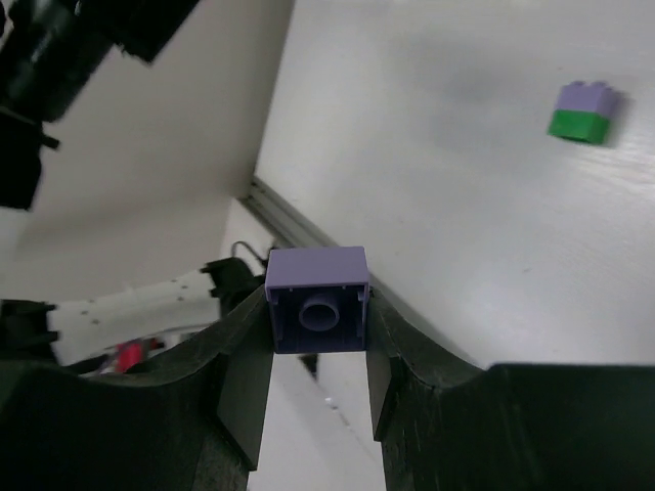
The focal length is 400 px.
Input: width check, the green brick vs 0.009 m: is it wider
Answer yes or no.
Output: yes
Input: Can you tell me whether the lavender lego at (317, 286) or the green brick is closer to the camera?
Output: the lavender lego
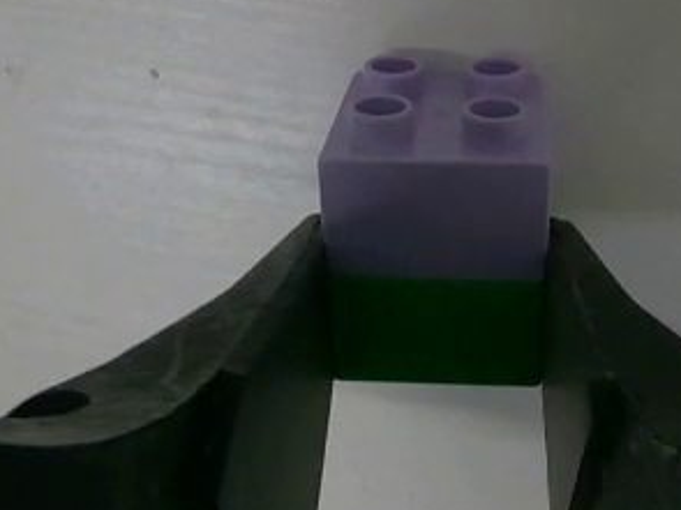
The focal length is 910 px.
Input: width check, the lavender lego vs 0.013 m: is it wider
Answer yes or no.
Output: yes
